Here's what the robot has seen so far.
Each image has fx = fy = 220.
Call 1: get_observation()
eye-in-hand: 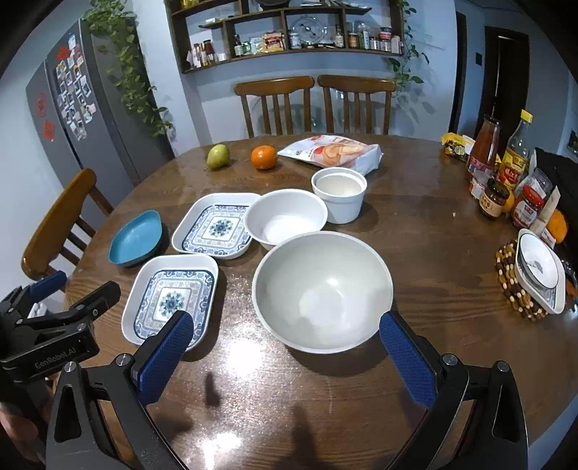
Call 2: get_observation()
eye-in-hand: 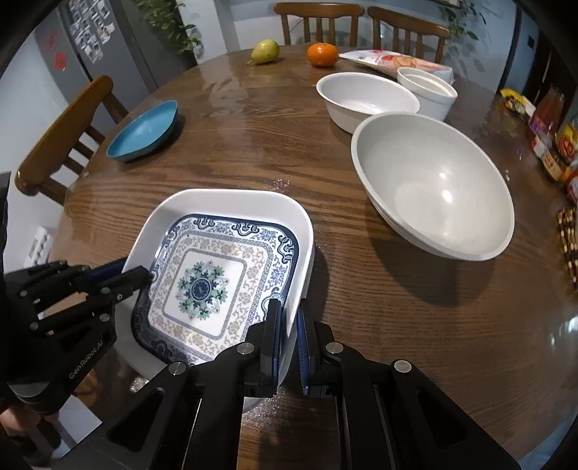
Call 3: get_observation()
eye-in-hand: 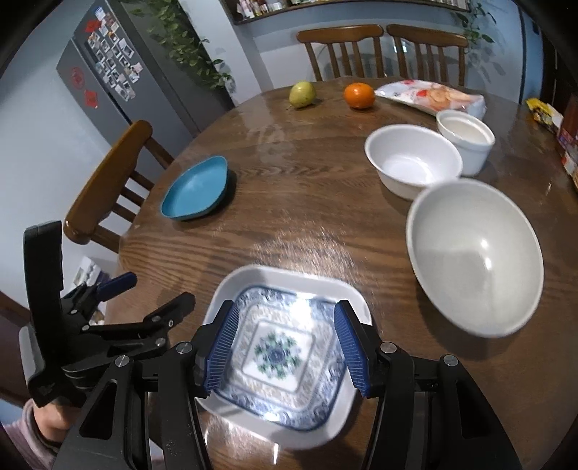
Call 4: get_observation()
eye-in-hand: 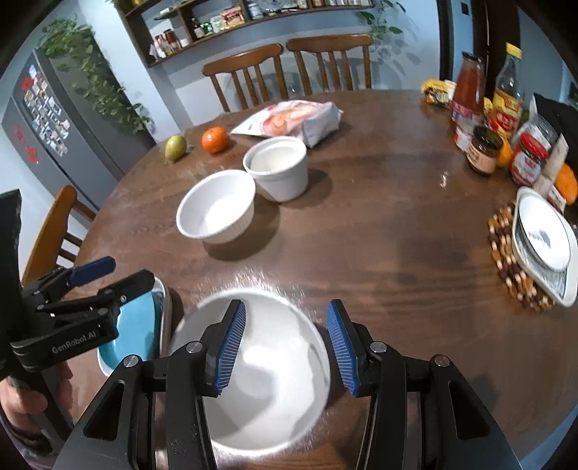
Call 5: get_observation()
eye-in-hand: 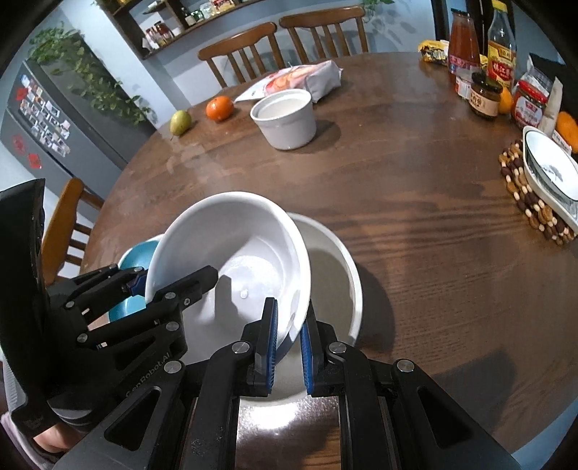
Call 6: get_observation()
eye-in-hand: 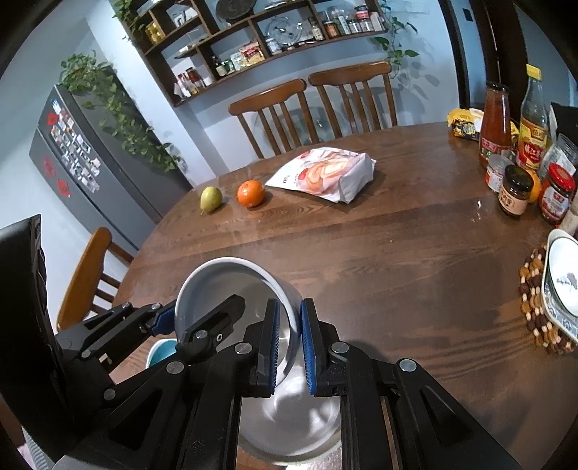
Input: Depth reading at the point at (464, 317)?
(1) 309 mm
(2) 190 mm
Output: 2
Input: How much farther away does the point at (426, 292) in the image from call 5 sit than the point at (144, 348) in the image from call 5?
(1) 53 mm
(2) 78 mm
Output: 2
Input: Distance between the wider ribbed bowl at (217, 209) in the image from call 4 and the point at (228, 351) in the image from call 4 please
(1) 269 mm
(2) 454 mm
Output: 1
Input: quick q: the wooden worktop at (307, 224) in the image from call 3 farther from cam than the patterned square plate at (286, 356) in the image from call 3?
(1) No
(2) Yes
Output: 2
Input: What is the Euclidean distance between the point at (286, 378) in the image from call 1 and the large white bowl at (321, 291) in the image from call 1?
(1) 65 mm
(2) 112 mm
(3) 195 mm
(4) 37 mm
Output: 2
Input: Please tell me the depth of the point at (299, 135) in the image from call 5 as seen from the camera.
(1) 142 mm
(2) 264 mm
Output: 2
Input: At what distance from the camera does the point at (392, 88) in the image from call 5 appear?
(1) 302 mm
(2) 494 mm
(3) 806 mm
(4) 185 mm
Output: 1
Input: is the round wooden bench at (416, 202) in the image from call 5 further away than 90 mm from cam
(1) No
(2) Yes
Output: 2
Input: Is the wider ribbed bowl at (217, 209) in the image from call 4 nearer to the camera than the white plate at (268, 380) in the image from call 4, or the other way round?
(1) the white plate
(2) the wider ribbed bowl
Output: 1
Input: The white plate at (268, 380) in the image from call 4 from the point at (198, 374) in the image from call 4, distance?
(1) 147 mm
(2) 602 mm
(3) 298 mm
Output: 1
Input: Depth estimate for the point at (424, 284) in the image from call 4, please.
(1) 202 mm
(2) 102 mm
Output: 1
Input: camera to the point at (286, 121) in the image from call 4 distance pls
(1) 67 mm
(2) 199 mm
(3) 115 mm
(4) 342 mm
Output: 4
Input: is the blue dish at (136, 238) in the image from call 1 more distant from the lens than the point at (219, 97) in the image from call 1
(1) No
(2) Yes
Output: 1
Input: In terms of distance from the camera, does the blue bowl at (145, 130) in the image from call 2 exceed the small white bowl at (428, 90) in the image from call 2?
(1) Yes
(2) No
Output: 1
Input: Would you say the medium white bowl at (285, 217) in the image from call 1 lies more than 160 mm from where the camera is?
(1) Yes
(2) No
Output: 1
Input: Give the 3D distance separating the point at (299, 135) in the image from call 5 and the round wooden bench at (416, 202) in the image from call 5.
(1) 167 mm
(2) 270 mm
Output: 1
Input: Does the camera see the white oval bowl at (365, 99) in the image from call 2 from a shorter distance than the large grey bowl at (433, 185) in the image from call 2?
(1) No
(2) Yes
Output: 1
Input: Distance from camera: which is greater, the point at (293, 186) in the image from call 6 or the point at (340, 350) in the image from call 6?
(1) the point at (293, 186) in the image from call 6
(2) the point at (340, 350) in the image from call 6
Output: 1
